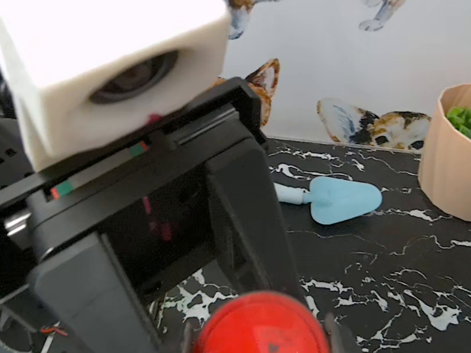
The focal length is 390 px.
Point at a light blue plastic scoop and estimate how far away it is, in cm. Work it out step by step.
Pixel: (338, 199)
Edges: (325, 176), (333, 223)
Size in pixels = √((333 - 325)² + (223 - 176)²) = 48 px
Actual size ≈ 5.9 cm
Depth = focal length · actual size / size in pixels = 390 · 5.9 / 48 = 47.9 cm
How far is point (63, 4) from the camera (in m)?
0.051
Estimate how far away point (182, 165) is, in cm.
12.0
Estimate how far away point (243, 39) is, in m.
0.545
